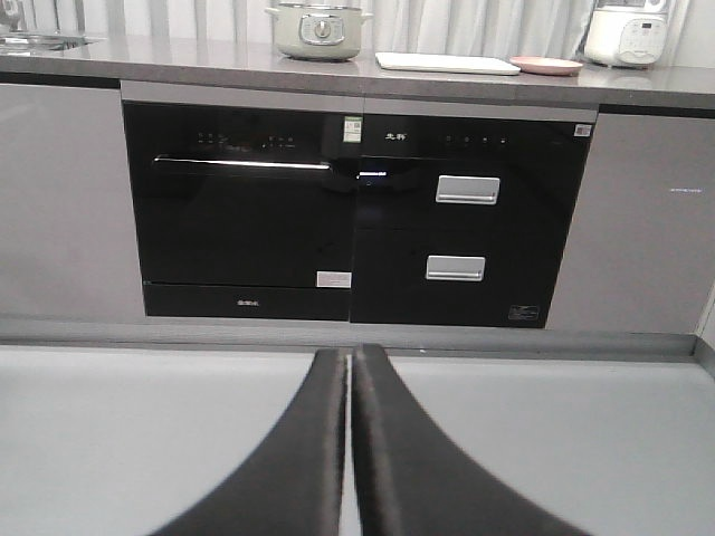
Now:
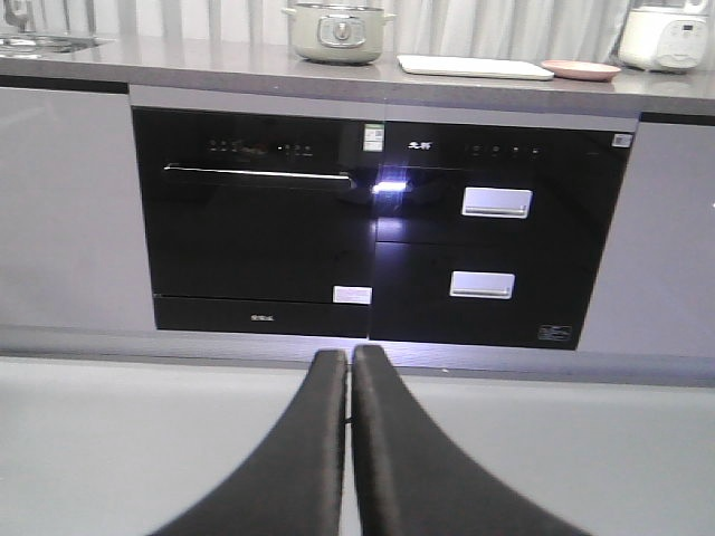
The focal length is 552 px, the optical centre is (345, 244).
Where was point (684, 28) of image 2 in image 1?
[643, 26]
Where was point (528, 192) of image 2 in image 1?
[497, 180]
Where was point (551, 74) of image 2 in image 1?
[517, 69]
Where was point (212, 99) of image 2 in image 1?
[200, 94]
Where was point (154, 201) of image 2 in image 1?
[145, 191]
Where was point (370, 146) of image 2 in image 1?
[349, 138]
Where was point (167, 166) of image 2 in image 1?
[157, 158]
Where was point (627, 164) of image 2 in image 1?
[587, 152]
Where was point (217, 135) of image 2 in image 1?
[205, 128]
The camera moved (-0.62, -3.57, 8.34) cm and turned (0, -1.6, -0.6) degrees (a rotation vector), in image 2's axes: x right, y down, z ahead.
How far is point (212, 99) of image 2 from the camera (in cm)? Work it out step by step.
Match in image 1: (200, 94)
Lens distortion: small
Without the rotation = (200, 94) rotated by (0, 1.6, 0.6) degrees = (218, 94)
Disparity in x = 218 − 212 = 6 px, too small to triangulate
Estimated depth ≈ 126.3 cm
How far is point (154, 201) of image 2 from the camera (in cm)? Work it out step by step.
Match in image 1: (145, 191)
Lens distortion: small
Without the rotation = (145, 191) rotated by (0, 1.6, 0.6) degrees = (163, 190)
Disparity in y = 190 − 201 = -11 px
Pixels from centre = 190 − 244 = -54 px
Depth = (focal length × move down − pixels from centre × move ahead) / disparity = (552 × (-3.57) − (-54) × 8.34) / (-11) = (-1970.64 − (-450.36)) / (-11) = -1520.28 / (-11) = 138.2 cm
